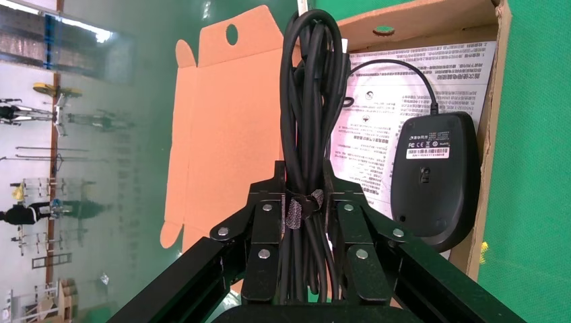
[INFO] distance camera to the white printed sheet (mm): 255
